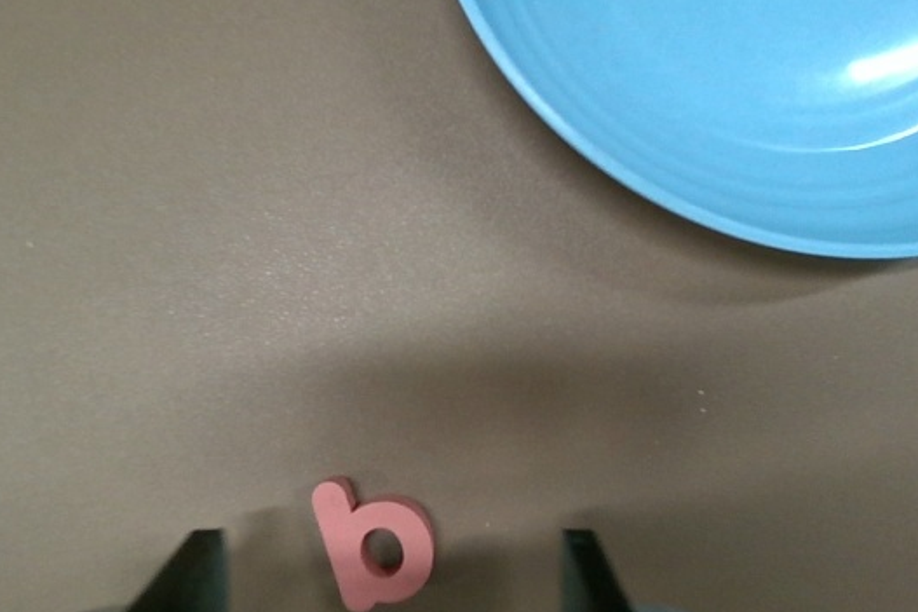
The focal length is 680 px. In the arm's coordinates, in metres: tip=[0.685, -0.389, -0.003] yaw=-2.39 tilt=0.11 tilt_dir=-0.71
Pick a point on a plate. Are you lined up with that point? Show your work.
Plate: pixel (756, 44)
Where the gripper would land: (393, 552)
Offset right in the picture ≈ 0.094 m
Offset up in the picture ≈ 0.124 m
Picture right, in the arm's axes = (cos(yaw), sin(yaw)) = (cos(-2.39), sin(-2.39)) = (-0.731, -0.683)
Picture up, in the arm's axes = (-sin(yaw), cos(yaw)) = (0.683, -0.731)
Move = offset right × picture right + offset up × picture up = 0.094 × (-0.731, -0.683) + 0.124 × (0.683, -0.731) = (0.016, -0.155) m
Goal = tip + move = (0.685, -0.389) + (0.016, -0.155) = (0.701, -0.544) m
Distance to move = √(0.016² + (-0.155)²) = 0.156 m
Lined up (within 0.02 m)? 0.156 ≥ 0.02, so no
